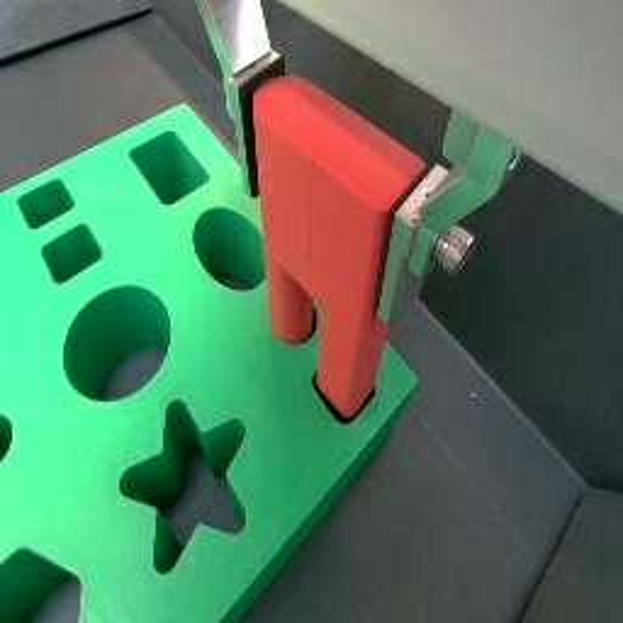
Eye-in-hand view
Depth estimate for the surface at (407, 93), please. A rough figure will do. The surface at (407, 93) sits about 247 millimeters away.
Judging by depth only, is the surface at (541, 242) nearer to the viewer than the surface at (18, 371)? no
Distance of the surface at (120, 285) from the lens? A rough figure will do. Approximately 209 millimeters.
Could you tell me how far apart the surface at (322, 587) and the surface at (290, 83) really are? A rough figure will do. The distance is about 179 millimeters.
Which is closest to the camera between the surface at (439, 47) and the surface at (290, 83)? The surface at (439, 47) sits closer.
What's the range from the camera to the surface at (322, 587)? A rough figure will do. It's 195 millimeters away.
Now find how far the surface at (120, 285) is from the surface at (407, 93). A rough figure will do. ~198 millimeters
